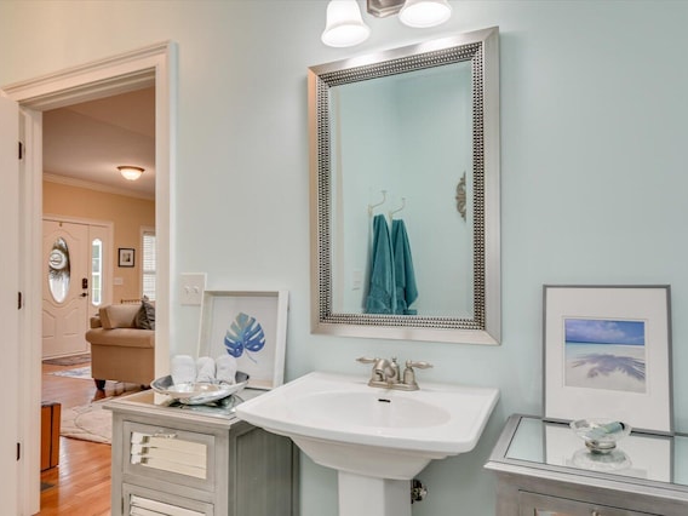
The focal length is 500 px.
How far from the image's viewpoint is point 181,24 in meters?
2.12

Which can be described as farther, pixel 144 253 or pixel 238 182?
pixel 144 253

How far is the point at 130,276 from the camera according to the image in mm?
8266

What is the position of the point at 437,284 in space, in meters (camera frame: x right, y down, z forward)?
(0.31, 0.08, 1.63)

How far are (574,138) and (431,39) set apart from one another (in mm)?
566

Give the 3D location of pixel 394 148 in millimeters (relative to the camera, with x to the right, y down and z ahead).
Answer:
(173, -377, 1723)

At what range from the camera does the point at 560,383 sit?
140cm

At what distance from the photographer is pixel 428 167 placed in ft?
5.42

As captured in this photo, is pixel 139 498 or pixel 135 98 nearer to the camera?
pixel 139 498

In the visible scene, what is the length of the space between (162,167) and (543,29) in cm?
152

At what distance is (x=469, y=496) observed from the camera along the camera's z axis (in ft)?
5.14

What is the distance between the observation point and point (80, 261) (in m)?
7.41

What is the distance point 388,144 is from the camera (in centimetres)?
174

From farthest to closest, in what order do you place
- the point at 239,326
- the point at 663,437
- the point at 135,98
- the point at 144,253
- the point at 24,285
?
the point at 144,253, the point at 135,98, the point at 24,285, the point at 239,326, the point at 663,437

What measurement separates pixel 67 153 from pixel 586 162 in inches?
224

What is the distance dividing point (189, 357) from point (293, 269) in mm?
485

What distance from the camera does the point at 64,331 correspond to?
7.25 metres

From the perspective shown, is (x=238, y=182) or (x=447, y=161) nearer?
(x=447, y=161)

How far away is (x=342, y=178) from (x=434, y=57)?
0.50 meters

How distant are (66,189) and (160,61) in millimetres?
5915

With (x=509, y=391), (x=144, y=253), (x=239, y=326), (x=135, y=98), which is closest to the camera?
(x=509, y=391)

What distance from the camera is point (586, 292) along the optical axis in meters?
1.40

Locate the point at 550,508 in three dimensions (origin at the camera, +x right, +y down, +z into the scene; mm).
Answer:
(430, 521, 1043)
